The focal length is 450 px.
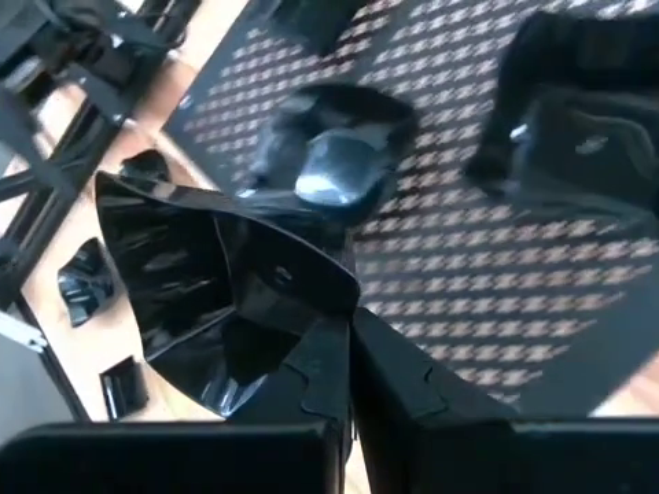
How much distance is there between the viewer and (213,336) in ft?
0.452

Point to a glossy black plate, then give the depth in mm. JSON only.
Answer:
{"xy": [221, 305], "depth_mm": 138}

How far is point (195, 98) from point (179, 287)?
0.225 metres

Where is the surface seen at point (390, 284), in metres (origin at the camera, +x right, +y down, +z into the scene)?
(0.032, 0.020, 0.240)

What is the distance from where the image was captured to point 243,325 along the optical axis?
0.135m

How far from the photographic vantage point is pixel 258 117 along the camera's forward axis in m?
0.295

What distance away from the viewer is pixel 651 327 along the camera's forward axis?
0.622 feet

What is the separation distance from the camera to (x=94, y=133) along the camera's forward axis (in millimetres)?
576

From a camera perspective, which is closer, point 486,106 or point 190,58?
point 486,106

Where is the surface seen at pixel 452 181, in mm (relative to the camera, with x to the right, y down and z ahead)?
(64, -34, 234)

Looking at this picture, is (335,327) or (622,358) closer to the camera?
(335,327)

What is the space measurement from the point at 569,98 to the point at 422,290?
0.115 metres

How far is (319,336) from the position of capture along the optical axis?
0.086 meters

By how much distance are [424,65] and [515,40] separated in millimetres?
60

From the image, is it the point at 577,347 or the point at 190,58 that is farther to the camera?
the point at 190,58

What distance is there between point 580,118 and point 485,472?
215 millimetres

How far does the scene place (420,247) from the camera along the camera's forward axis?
0.776ft

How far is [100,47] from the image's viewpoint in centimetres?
51.8
